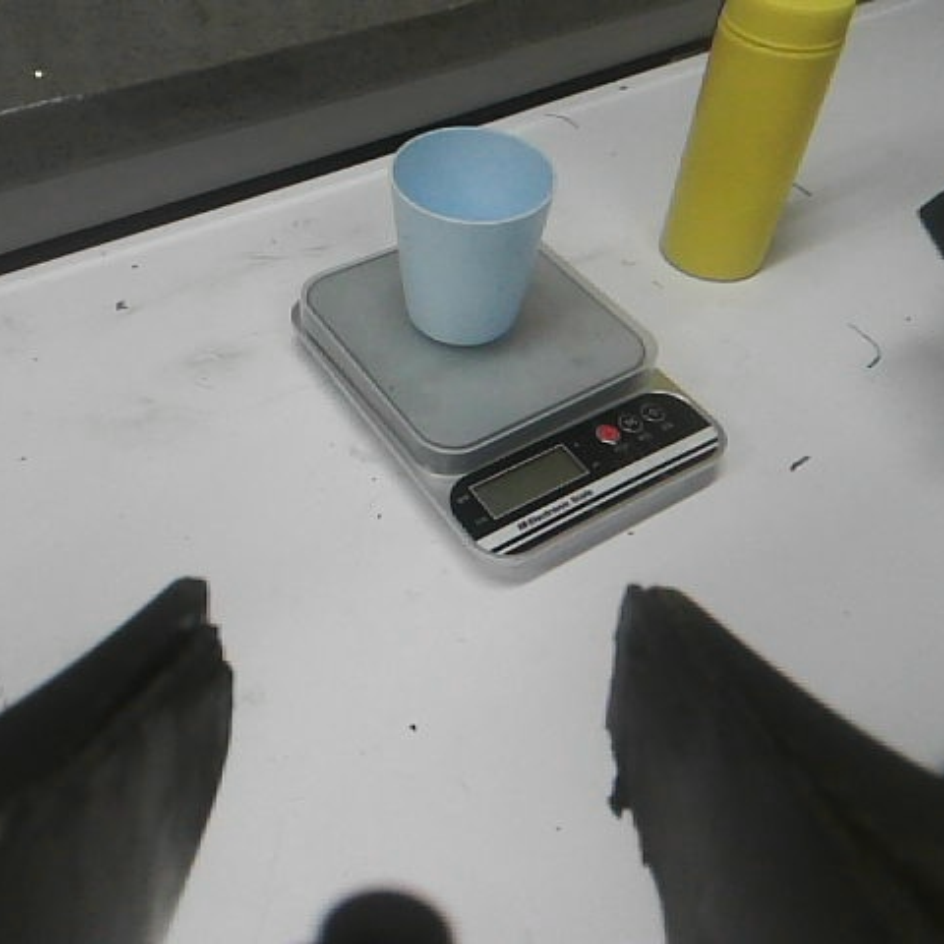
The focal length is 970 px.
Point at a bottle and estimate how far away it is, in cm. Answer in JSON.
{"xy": [773, 48], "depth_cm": 47.8}
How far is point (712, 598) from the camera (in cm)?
42.7
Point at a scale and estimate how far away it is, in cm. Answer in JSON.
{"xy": [545, 437], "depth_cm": 45.8}
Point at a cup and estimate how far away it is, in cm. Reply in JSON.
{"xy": [472, 187], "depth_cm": 46.4}
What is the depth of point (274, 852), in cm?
34.5
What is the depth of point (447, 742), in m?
0.38
